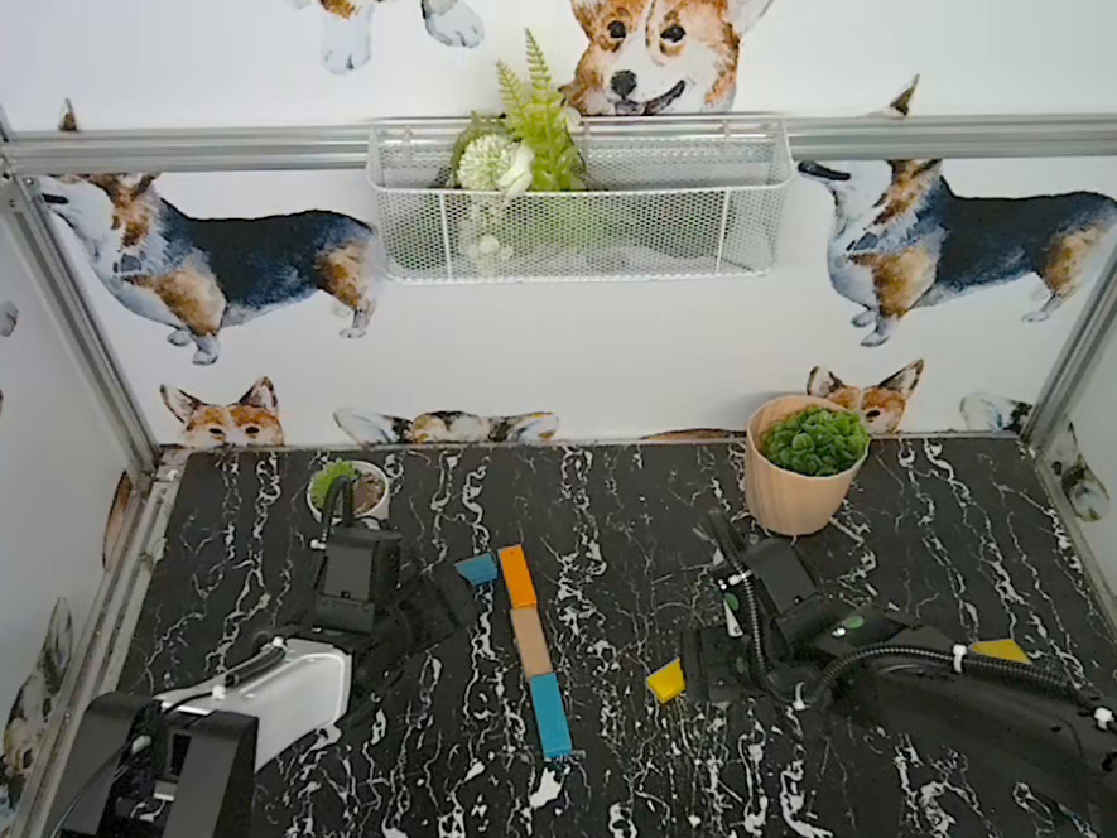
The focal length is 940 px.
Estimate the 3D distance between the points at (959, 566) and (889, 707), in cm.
57.2
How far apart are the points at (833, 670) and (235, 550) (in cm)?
76.9
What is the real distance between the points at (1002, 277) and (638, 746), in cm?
69.1
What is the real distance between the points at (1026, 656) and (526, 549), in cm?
57.0
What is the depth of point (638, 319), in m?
1.14
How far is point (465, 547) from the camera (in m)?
1.14
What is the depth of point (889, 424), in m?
1.28
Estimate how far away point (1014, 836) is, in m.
0.91
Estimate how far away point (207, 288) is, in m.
1.08
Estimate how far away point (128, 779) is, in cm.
53.0
